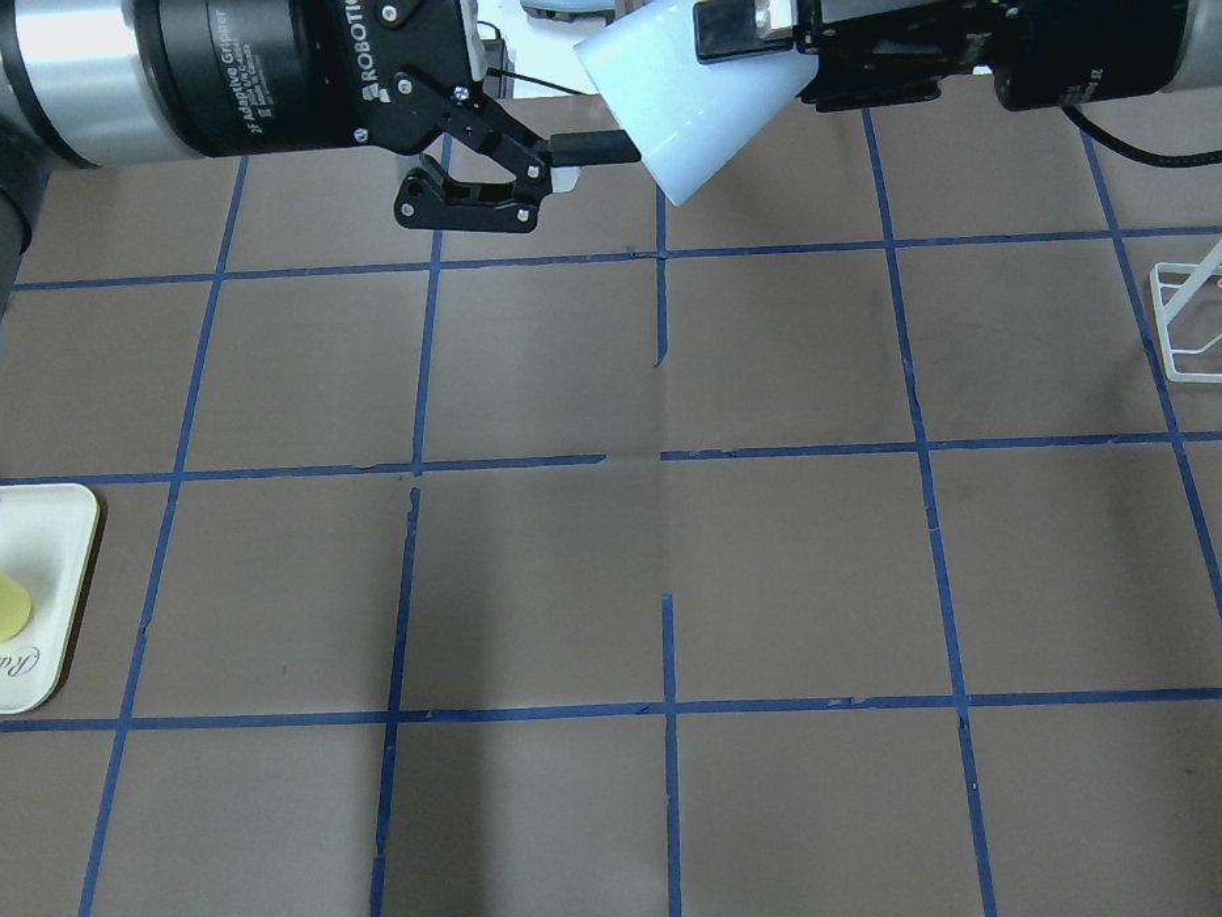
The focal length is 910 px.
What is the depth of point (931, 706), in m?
0.774
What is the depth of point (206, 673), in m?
0.822
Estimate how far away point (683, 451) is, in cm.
88.4
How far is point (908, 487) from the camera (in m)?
0.859
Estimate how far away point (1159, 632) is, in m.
0.793
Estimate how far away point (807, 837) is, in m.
0.738
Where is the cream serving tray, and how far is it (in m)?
(43, 536), 0.879 m
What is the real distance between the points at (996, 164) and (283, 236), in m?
0.794
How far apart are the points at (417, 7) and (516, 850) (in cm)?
63.3
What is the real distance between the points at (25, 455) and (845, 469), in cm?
81.6
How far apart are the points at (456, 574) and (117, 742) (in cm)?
32.3
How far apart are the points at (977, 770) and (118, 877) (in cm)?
71.0
